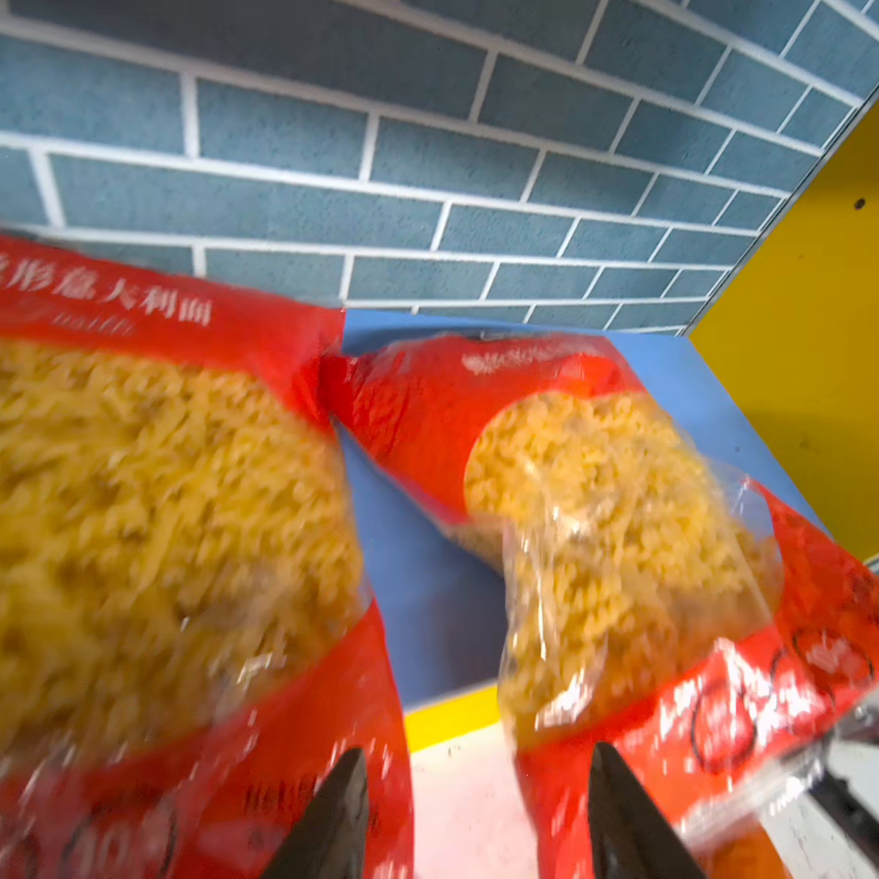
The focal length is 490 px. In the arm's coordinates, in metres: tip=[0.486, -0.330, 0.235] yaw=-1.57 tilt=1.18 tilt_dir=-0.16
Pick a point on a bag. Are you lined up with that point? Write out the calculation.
Bag: pixel (90, 682)
Spot straight below the gripper: (398, 809)
Error right in the picture ≈ -0.077 m
Error up in the picture ≈ 0.019 m
Picture right, in the arm's axes = (cos(yaw), sin(yaw)) = (cos(-1.57), sin(-1.57)) = (0.001, -1.000)
Picture up, in the arm's axes = (-sin(yaw), cos(yaw)) = (1.000, 0.001)
Move = error right × picture right + error up × picture up = -0.077 × (0.001, -1.000) + 0.019 × (1.000, 0.001) = (0.019, 0.077) m
Target = tip + move = (0.486, -0.330) + (0.019, 0.077) = (0.505, -0.253) m
Distance to move = √(0.019² + 0.077²) = 0.079 m
Lined up (within 0.02 m)? 0.079 ≥ 0.02, so no
